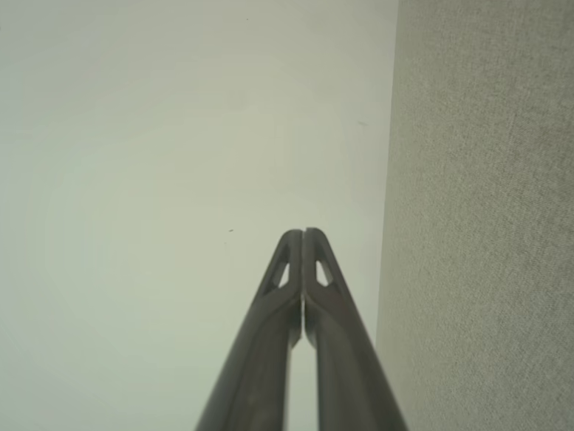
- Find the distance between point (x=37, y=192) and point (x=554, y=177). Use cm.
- 73.5 cm.
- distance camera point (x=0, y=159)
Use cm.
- 61.5 cm.
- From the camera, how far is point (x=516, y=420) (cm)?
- 19.4 cm.
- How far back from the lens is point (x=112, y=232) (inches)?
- 26.7 in.
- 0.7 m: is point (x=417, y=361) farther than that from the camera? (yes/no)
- No.
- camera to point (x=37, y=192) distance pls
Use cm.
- 64.3 cm.
